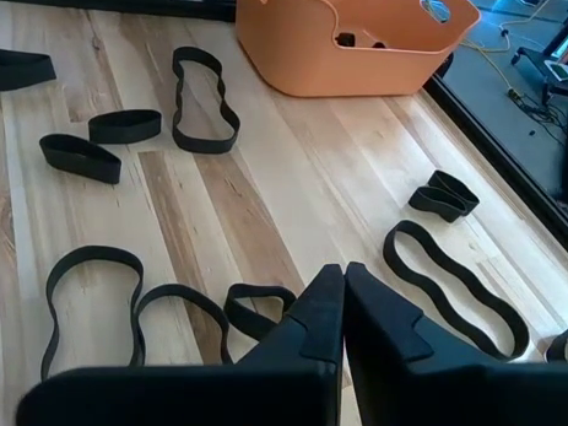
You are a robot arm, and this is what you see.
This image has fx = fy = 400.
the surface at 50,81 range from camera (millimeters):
357
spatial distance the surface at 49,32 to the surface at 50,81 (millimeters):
77
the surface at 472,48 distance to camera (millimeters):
3095
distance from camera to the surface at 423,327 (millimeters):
68
